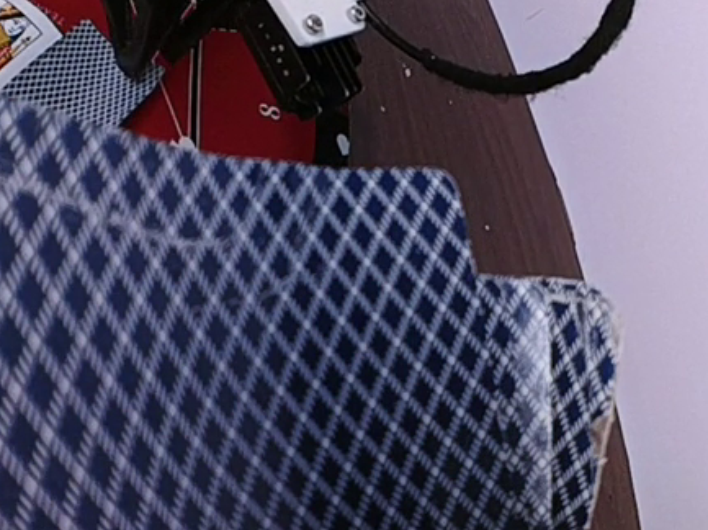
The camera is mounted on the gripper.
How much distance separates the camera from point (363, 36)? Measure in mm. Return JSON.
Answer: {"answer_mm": 401}
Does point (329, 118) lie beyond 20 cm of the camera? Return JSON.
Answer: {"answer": true}
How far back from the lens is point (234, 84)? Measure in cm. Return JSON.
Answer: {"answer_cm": 31.1}
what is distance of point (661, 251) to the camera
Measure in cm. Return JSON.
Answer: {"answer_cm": 44.6}
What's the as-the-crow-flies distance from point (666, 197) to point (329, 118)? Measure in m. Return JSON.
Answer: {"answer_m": 0.308}
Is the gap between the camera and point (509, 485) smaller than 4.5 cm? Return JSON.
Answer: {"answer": false}
